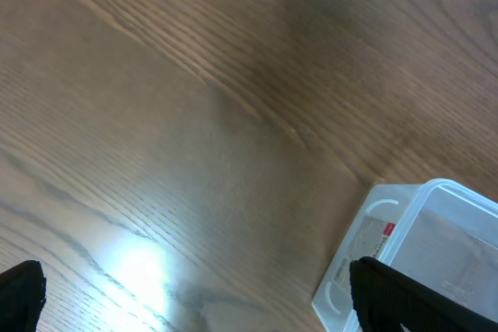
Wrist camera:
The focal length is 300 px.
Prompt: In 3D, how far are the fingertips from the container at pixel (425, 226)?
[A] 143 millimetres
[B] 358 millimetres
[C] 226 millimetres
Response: [B] 358 millimetres

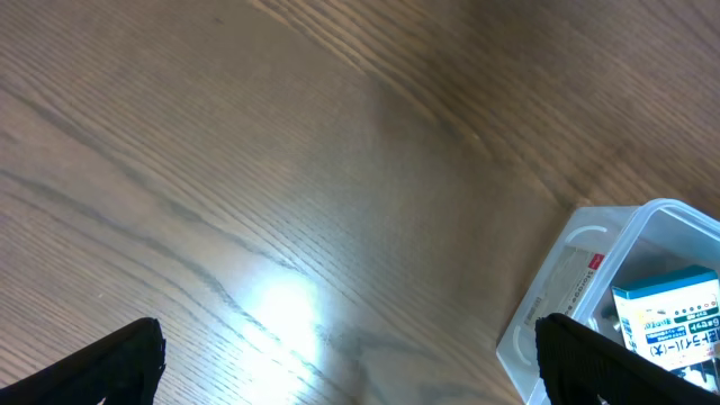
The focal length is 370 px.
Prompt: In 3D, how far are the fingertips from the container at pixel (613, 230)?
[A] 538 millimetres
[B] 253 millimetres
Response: [B] 253 millimetres

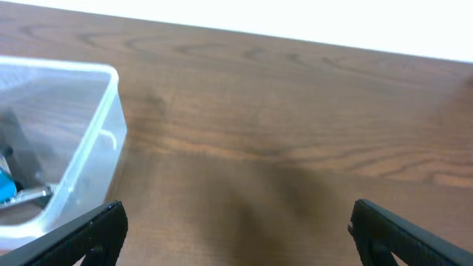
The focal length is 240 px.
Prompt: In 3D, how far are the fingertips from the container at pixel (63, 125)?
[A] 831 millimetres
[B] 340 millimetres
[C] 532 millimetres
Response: [B] 340 millimetres

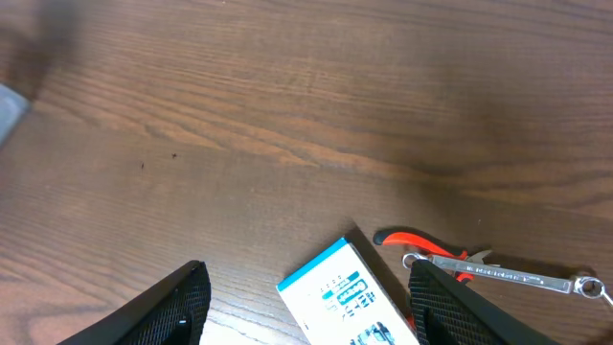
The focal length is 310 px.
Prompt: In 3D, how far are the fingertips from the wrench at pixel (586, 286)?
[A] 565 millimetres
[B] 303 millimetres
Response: [B] 303 millimetres

